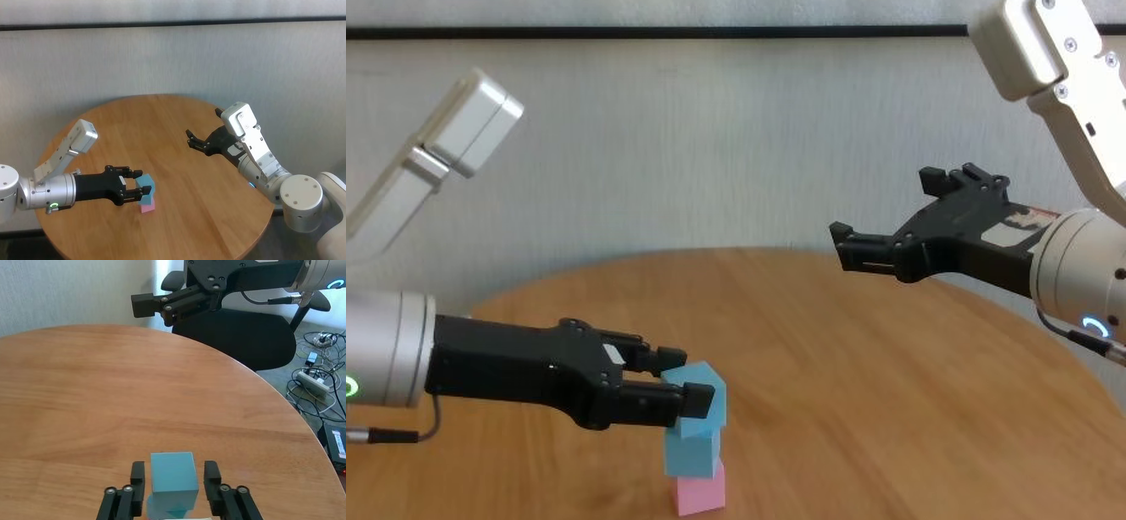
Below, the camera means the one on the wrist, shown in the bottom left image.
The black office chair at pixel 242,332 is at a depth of 1.20 m.
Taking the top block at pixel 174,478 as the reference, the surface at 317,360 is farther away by 1.69 m.
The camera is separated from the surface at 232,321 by 1.27 m.
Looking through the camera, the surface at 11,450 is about 0.28 m away.
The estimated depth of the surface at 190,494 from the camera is 0.16 m.
